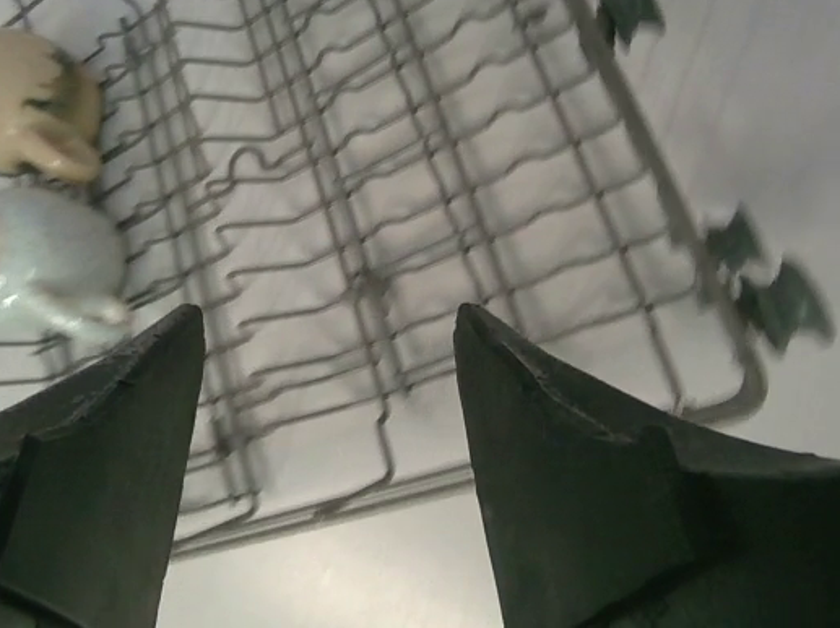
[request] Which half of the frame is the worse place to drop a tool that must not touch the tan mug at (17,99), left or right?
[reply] Left.
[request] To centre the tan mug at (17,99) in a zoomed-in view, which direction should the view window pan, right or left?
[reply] Left.
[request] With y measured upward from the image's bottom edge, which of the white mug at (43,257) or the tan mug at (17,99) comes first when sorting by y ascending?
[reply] The white mug.
